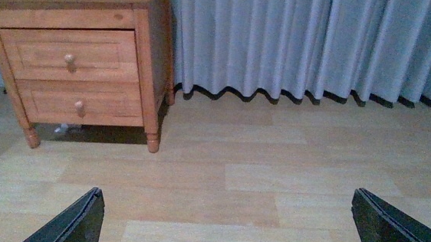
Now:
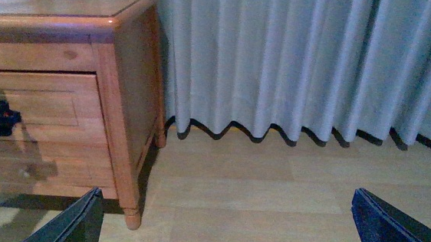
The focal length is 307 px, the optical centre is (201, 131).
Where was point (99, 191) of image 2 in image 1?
on the gripper
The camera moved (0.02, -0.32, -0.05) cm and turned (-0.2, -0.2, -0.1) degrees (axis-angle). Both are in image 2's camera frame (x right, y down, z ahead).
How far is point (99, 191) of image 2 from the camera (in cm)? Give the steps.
In image 1: it moves with the camera, so can't triangulate
Depth by eye: about 10.0 cm
